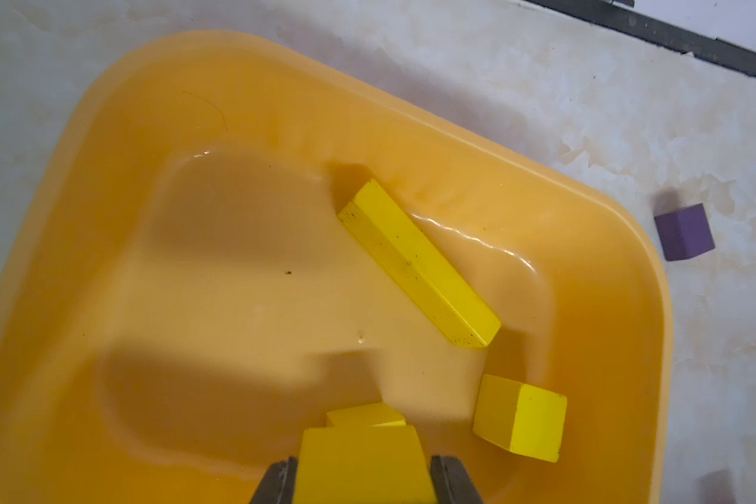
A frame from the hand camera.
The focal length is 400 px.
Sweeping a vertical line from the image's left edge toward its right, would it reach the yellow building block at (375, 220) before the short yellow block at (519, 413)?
yes
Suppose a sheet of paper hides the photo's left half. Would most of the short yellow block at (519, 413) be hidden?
no
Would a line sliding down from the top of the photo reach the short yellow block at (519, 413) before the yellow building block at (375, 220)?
no
